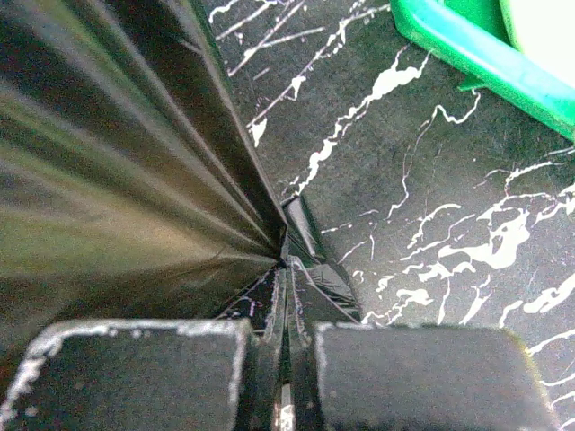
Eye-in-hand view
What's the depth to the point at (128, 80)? Estimated at 17.5 centimetres.
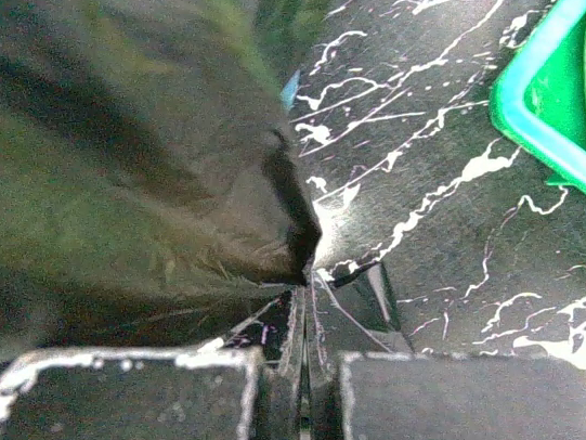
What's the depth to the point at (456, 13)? Estimated at 24.4 centimetres.
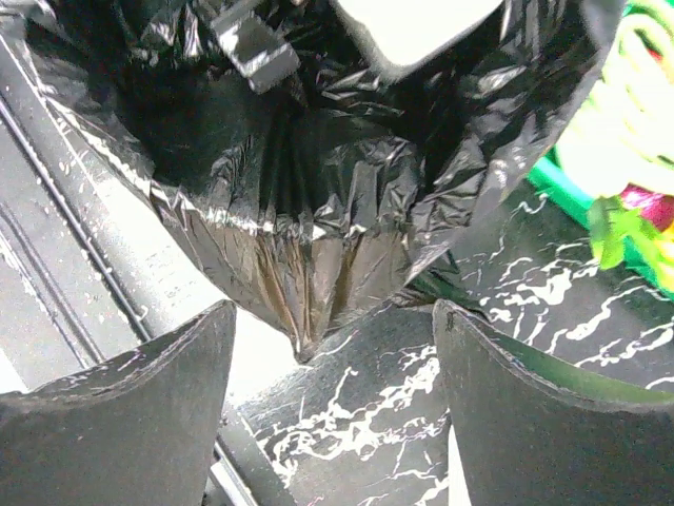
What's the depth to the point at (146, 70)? Estimated at 19.8 centimetres.
